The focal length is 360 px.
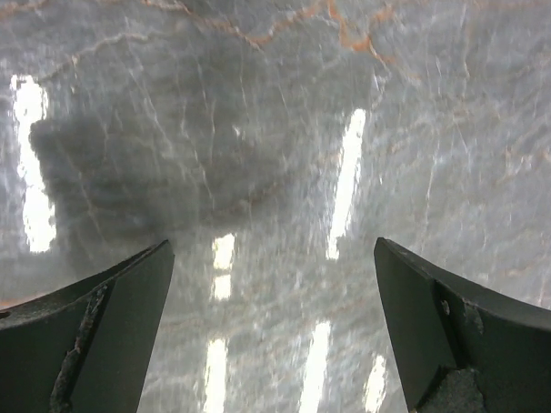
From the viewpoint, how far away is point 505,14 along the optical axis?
185 millimetres

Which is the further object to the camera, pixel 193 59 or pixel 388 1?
pixel 388 1

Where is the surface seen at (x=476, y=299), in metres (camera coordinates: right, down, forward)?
(0.047, 0.022, 0.083)

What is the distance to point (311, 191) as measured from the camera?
174mm

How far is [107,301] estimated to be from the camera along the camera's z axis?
93 mm

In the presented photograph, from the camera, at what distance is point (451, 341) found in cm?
8.4

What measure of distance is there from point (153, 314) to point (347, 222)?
4.21 inches

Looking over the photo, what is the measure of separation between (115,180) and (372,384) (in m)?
0.21

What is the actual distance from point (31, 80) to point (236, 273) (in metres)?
0.11

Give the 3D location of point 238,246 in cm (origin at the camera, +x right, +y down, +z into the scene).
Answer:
(-1.7, 1.9, 16.8)

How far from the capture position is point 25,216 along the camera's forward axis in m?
0.13

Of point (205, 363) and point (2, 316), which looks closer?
point (2, 316)

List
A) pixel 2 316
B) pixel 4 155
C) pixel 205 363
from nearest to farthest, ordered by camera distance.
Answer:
pixel 2 316 < pixel 4 155 < pixel 205 363

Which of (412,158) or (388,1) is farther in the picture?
(412,158)

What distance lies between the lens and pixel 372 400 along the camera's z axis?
0.805 feet

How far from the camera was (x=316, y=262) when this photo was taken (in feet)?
0.62

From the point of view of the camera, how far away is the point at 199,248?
161 millimetres

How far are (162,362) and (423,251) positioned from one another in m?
0.16

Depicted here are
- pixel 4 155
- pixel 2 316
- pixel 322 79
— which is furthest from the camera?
pixel 322 79

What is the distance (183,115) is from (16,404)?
0.10m

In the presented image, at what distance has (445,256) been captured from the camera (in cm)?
22.7

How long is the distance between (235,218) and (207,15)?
84 millimetres

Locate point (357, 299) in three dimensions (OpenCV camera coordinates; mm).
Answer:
(48, 55, 209)
